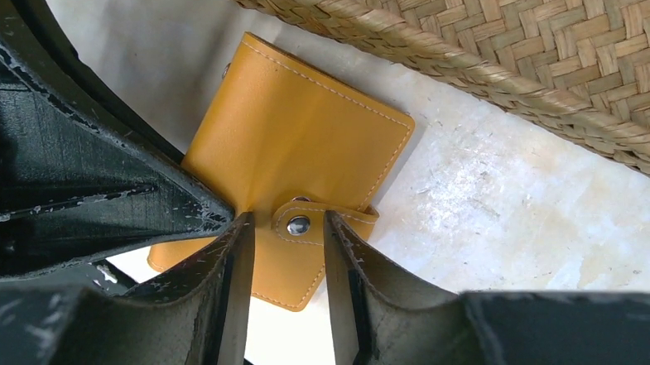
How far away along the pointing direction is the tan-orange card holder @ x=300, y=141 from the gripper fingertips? 1.4cm
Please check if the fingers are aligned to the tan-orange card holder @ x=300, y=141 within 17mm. No
